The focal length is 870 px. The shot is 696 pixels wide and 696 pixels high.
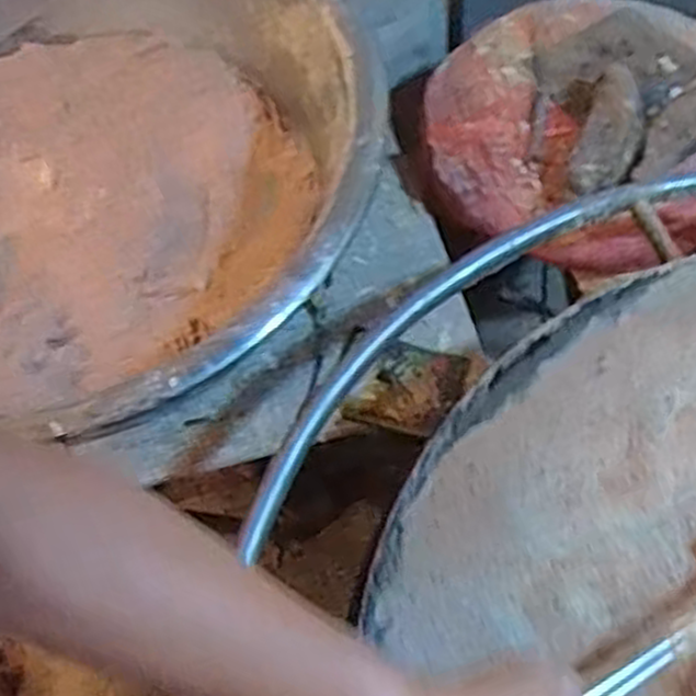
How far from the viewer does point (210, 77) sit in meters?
0.963

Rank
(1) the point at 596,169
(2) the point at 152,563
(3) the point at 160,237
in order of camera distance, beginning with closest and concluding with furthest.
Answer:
(2) the point at 152,563 → (1) the point at 596,169 → (3) the point at 160,237

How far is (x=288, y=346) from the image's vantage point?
81.2 centimetres

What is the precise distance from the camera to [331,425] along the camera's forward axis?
80.1cm

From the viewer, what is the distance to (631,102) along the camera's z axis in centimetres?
79.9

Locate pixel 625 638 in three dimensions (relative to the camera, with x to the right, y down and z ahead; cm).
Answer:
(15.7, 16.6, 48.8)

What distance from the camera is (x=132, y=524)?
0.346m

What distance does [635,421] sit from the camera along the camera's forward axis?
558 millimetres

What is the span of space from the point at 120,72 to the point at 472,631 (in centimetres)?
74.1

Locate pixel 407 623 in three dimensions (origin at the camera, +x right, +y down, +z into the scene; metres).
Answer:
(0.035, 0.163, 0.504)

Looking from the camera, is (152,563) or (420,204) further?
(420,204)

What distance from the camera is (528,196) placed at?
84.9 centimetres

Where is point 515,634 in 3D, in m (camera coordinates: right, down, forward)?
(0.097, 0.167, 0.496)

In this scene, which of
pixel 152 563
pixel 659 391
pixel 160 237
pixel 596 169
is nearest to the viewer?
pixel 152 563

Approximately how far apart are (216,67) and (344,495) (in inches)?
25.69

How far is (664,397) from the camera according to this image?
56.6cm

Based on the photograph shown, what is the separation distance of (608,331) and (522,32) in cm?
45.1

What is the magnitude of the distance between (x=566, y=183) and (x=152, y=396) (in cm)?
42.0

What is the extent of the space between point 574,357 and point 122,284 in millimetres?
483

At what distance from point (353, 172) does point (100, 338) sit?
1.034 ft

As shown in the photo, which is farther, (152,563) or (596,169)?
(596,169)

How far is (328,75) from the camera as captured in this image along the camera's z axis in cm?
83.1

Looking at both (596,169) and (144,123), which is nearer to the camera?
(596,169)
